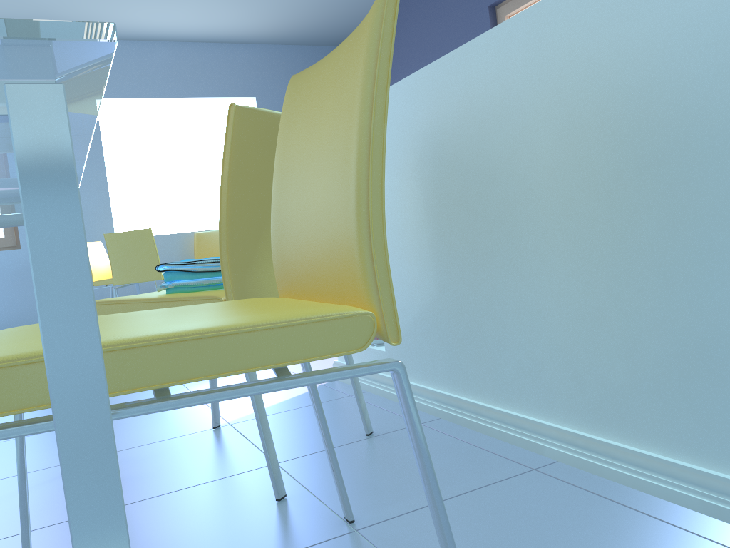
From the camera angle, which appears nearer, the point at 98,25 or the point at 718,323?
the point at 98,25

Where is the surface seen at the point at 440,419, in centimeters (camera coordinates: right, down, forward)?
(18, 34, 149)

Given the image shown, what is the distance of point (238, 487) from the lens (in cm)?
121

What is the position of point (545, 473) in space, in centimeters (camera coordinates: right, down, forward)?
(31, 35, 110)

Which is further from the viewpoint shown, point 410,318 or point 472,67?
point 410,318

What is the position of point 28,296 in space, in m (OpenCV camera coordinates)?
(-2.87, 0.19, 5.40)

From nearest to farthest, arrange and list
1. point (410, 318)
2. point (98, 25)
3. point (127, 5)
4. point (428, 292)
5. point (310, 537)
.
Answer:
1. point (98, 25)
2. point (310, 537)
3. point (428, 292)
4. point (410, 318)
5. point (127, 5)

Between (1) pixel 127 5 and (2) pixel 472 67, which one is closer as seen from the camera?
(2) pixel 472 67

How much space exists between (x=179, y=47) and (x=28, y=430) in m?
6.09

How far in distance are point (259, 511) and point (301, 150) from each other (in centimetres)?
62

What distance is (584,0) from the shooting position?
972mm

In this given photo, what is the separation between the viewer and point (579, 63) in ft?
3.27

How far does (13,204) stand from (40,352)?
2.49 feet

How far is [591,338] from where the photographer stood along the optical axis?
1052 mm

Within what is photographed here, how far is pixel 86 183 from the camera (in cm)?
560

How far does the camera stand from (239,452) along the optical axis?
1.42 meters

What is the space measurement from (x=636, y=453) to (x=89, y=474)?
0.86 m

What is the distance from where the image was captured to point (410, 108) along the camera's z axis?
1461 mm

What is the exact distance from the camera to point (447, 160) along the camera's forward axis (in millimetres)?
1356

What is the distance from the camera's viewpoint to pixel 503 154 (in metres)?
1.19

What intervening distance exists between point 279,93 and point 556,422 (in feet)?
18.9

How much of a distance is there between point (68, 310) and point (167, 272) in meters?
0.92

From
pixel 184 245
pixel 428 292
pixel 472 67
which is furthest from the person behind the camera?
pixel 184 245
